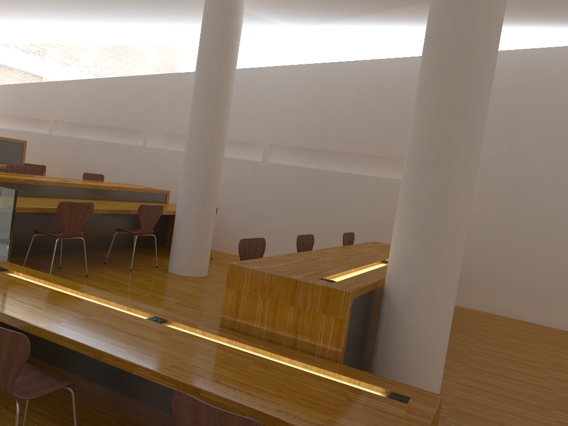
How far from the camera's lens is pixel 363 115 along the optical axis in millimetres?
6317

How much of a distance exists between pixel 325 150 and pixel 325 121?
0.39 metres

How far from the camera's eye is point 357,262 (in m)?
3.73

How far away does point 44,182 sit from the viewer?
16.8 feet

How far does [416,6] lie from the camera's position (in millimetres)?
5282

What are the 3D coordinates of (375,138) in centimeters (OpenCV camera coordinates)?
(116, -95, 624)

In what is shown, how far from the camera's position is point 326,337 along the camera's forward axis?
8.57 ft

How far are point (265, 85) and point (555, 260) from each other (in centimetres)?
427

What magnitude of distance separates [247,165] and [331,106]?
1.47 meters

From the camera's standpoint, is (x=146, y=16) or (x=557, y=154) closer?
(x=557, y=154)

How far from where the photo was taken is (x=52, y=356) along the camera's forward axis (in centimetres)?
343

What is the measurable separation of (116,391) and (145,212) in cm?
228

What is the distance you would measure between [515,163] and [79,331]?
193 inches

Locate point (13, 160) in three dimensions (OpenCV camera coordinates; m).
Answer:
(-4.30, -0.83, 7.83)

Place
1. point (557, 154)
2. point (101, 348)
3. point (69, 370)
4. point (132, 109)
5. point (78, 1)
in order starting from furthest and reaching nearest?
point (132, 109), point (78, 1), point (557, 154), point (69, 370), point (101, 348)

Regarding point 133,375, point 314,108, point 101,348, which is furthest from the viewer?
point 314,108

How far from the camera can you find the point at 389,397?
87.8 inches

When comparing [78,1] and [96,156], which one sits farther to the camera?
[96,156]

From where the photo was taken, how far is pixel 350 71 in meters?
6.40

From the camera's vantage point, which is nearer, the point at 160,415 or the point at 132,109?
the point at 160,415

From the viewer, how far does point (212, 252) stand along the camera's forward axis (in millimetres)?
7021

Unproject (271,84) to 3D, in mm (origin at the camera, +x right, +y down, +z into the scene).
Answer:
(-175, -1807, 6894)

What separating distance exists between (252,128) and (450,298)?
471cm
